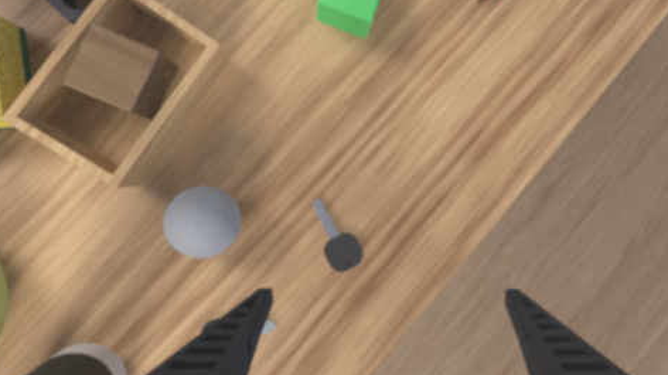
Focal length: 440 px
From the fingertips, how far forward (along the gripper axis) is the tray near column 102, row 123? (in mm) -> I'd say 107mm.
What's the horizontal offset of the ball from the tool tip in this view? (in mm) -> Something like 104mm to the left.
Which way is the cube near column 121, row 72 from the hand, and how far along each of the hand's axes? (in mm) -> The cube near column 121, row 72 is 146mm to the left, 82mm up and 85mm forward.
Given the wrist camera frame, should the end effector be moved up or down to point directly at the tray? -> The answer is up.
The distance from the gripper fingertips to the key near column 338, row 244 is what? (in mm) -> About 112mm straight-line.
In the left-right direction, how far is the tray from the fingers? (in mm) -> Roughly 177mm to the left.
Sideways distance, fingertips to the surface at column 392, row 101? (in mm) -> It comes to 2mm to the right.
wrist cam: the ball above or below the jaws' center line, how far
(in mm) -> Approximately 4mm up.
